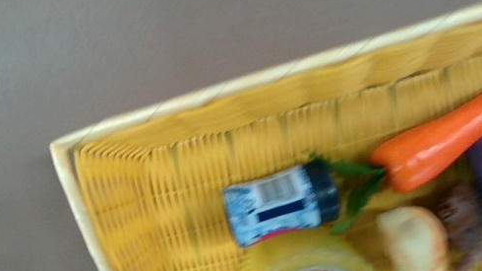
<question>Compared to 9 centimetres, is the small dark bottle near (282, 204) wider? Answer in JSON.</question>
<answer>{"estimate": false}</answer>
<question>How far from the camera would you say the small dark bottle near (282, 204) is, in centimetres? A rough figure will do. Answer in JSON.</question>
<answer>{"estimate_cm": 27}</answer>
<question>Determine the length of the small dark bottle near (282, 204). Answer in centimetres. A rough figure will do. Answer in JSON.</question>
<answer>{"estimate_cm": 8}</answer>
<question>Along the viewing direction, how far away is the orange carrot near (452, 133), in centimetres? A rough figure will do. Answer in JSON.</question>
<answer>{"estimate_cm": 27}</answer>
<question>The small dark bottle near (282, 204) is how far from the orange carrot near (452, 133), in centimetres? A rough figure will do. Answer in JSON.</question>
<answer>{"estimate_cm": 13}</answer>
